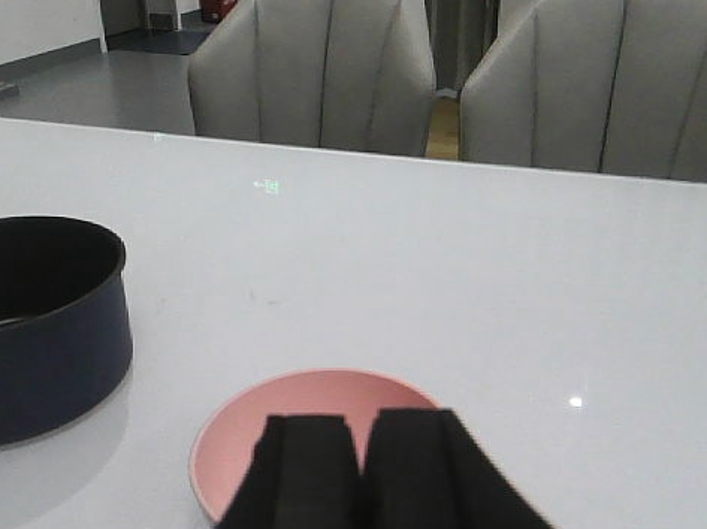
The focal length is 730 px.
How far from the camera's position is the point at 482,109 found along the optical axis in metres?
1.23

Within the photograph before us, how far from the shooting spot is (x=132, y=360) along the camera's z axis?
0.53 meters

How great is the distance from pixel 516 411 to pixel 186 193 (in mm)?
487

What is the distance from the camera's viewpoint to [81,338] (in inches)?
17.62

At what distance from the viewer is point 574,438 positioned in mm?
458

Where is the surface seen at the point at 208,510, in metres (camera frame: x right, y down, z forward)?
(-0.064, 0.109, 0.326)

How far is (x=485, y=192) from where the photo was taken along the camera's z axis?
2.710 ft

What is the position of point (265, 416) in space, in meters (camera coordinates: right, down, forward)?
(-0.049, 0.084, 0.406)

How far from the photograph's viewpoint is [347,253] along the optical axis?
69.4 centimetres

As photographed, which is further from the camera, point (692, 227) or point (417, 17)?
point (417, 17)

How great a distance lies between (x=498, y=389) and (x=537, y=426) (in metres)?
0.04

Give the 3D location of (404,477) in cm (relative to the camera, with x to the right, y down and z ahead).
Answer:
(0.6, 2.7, 9.3)

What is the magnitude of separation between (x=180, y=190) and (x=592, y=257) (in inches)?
17.80

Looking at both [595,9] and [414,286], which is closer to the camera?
[414,286]

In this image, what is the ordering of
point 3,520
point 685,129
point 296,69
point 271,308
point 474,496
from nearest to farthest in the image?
point 474,496
point 3,520
point 271,308
point 685,129
point 296,69

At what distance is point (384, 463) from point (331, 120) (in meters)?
1.39

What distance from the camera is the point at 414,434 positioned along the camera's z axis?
0.10m

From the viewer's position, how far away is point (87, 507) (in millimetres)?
408

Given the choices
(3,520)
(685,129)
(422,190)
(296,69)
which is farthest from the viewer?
(296,69)

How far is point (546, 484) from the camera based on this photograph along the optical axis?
1.387 feet

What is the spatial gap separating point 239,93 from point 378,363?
1000mm

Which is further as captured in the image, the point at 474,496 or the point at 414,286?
the point at 414,286

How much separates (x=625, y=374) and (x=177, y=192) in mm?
525
